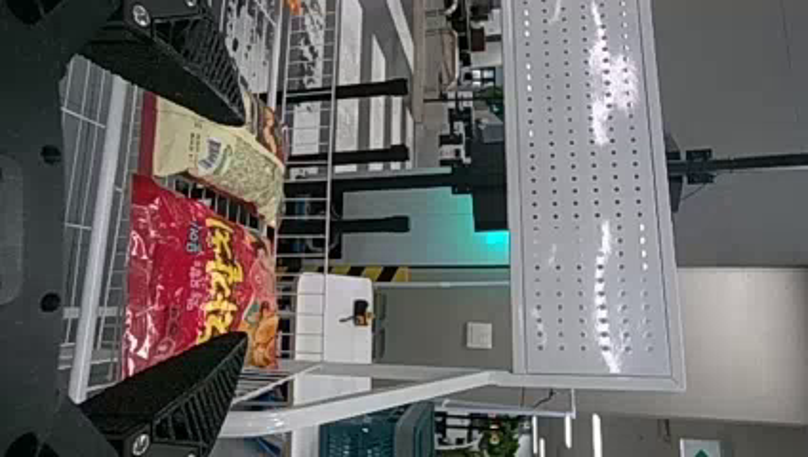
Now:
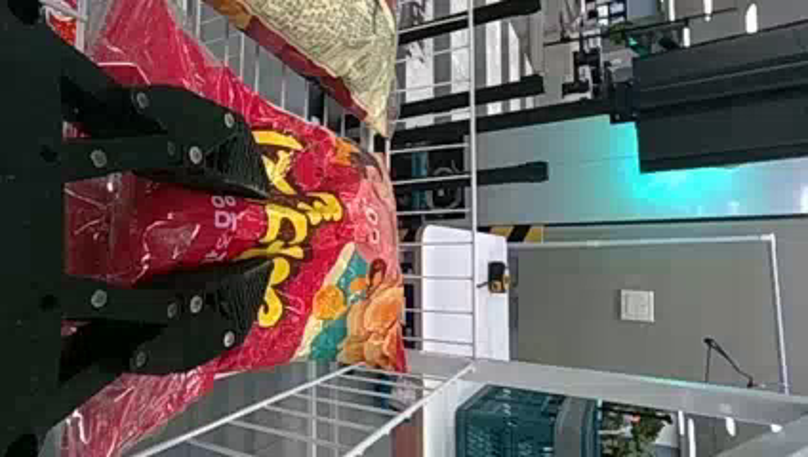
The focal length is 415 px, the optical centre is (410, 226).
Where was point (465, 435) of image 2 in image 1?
[328, 442]
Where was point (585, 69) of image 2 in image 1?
[460, 124]
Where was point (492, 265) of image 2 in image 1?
[357, 303]
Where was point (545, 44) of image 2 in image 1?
[425, 100]
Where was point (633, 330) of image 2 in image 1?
[476, 355]
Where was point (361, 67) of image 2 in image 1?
[263, 196]
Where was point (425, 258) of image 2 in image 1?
[299, 303]
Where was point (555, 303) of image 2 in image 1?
[416, 335]
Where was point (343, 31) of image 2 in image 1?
[256, 184]
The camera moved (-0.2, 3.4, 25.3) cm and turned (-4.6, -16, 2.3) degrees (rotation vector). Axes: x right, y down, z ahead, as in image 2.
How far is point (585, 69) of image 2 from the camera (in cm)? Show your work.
In image 1: (460, 124)
Lens distortion: small
With the camera's turn undone = (460, 124) rotated by (4.6, 16, -2.3) degrees = (583, 74)
Shift in y = 74 - 69 = 5 px, too small to triangulate
Depth ≈ 867.2 cm
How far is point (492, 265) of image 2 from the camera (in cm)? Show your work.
In image 1: (357, 303)
Lens distortion: small
With the camera's turn undone = (357, 303) rotated by (4.6, 16, -2.3) degrees = (476, 269)
Shift in x = 476 - 492 = -16 px
Pixels from centre = 476 - 410 = 66 px
Depth = (focal length * move right - pixels from centre * move ahead) / shift = (415 * (-0.2) - 66 * 25.3) / (-16) = (-83 - 1669.8) / (-16) = -1752.8 / (-16) = 109.5 cm
